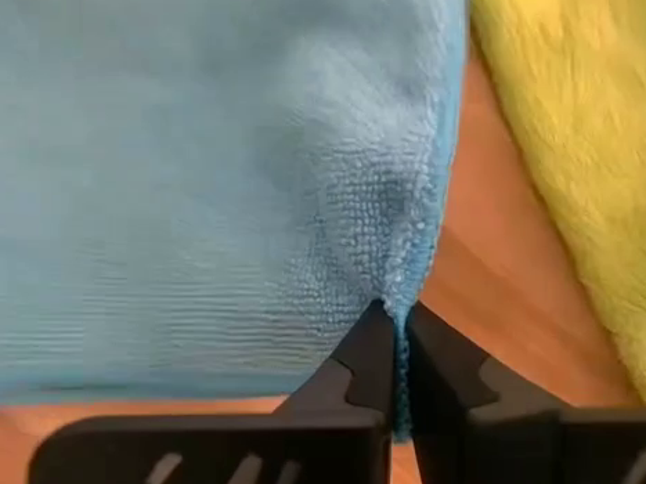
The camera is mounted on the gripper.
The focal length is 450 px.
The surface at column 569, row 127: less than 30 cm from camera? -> Yes
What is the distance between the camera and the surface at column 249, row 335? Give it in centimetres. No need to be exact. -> 15 cm
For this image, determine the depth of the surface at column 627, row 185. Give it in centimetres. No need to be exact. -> 15 cm
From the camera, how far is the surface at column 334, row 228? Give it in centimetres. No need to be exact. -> 14 cm
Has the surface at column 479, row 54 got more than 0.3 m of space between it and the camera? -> No
